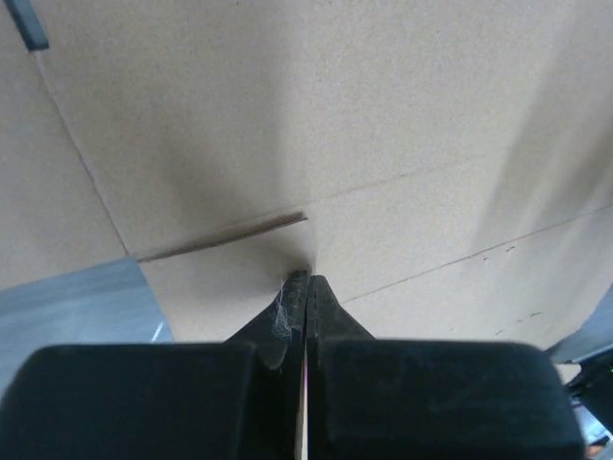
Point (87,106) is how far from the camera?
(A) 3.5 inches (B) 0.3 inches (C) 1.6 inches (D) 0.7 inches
A
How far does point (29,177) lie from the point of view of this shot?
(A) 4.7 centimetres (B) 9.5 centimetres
B
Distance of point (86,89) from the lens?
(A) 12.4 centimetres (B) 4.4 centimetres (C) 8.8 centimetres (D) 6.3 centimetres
C
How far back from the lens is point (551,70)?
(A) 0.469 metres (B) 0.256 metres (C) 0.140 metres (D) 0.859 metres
C
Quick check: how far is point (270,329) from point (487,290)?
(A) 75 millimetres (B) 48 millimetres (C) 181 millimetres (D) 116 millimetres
C
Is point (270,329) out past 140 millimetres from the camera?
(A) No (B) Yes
A
